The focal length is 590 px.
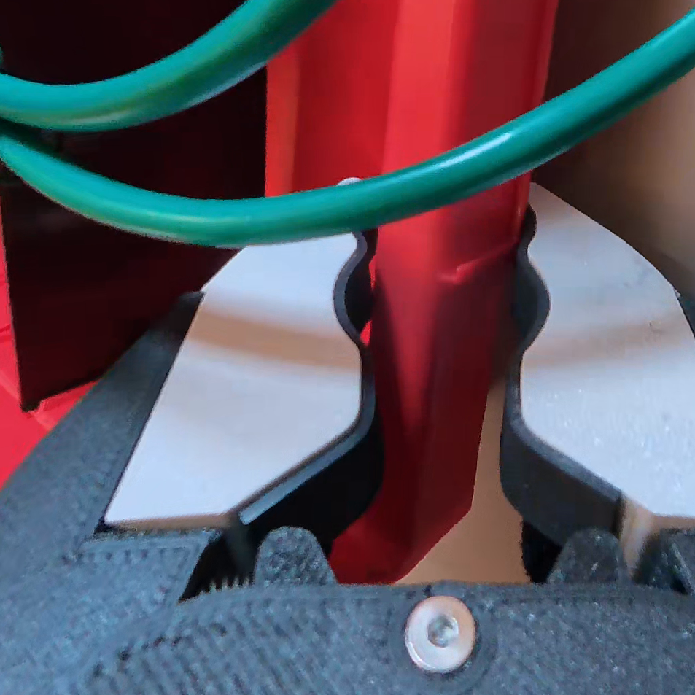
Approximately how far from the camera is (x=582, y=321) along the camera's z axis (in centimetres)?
8.5

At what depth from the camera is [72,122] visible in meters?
0.076

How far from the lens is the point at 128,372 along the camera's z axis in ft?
0.288

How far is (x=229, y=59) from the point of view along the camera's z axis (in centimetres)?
6.2

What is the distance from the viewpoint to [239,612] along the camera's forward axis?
5.9 cm

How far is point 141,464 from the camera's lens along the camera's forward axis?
0.251ft

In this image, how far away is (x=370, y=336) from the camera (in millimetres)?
115

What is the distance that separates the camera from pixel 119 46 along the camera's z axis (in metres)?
0.133

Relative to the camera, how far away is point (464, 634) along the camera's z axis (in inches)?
2.21
